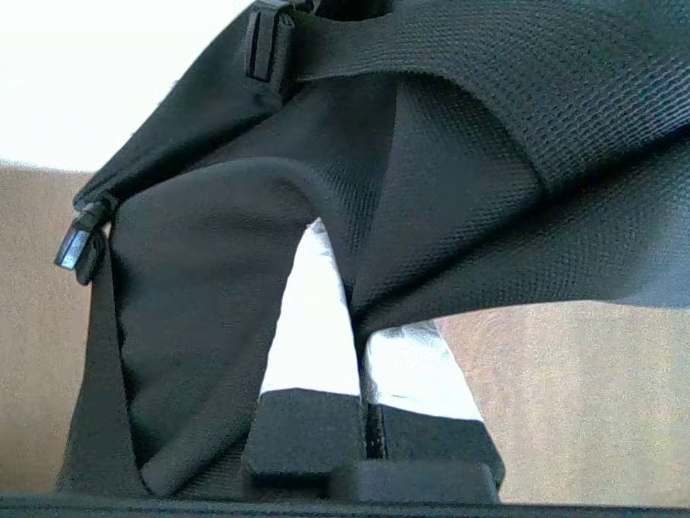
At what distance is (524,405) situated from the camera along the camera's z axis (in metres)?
0.798

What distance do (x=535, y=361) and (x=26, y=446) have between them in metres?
0.771

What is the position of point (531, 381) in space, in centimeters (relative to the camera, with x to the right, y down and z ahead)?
(31.2, 20.7, 80.8)

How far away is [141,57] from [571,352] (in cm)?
81.3

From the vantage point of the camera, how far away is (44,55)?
0.517 m

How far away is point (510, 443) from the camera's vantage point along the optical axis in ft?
2.560

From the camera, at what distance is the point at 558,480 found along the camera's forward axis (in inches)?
31.79

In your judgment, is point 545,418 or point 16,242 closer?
point 16,242

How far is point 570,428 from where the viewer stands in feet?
2.711

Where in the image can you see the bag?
(453,144)

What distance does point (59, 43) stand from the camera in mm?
520

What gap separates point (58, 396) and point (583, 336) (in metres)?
0.839

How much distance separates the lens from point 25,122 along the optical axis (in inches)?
20.04

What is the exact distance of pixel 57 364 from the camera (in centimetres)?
55.9

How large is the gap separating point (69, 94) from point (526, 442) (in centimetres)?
84.7

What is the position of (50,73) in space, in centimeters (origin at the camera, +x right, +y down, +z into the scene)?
(-34.9, -22.0, 51.9)

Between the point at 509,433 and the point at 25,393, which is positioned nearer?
the point at 25,393
